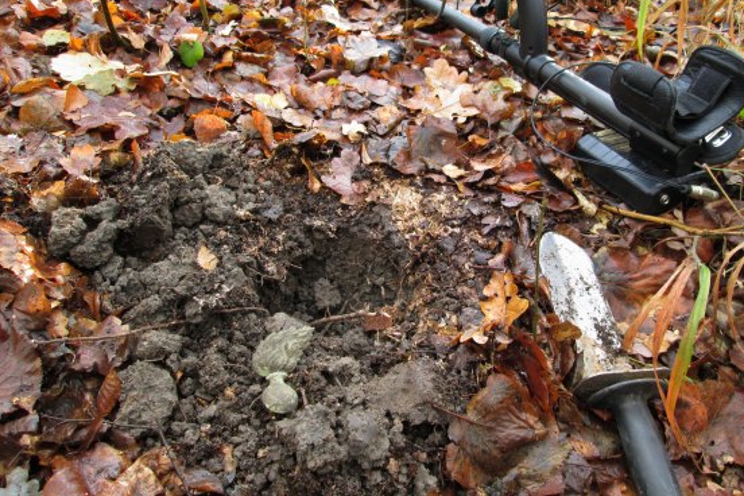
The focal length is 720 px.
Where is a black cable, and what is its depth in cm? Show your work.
Pixel: (582, 158)
Opposite edges: (534, 96), (686, 192)
Size in pixels = √((686 - 534)² + (192 - 96)²) = 180 px
Actual size ≈ 27.0 cm
Distance = focal length · actual size / size in pixels = 720 · 27.0 / 180 = 108.0 cm
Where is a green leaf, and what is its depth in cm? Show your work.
Pixel: (689, 338)
Opposite edges: (669, 409), (706, 266)
Size in pixels = √((706 - 669)² + (409 - 266)²) = 148 px
Actual size ≈ 15.2 cm
Distance = focal length · actual size / size in pixels = 720 · 15.2 / 148 = 73.9 cm
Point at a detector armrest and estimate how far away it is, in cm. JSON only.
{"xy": [682, 95], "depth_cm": 98.9}
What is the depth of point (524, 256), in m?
0.981
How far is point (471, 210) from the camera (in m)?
1.043
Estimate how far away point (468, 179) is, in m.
1.082
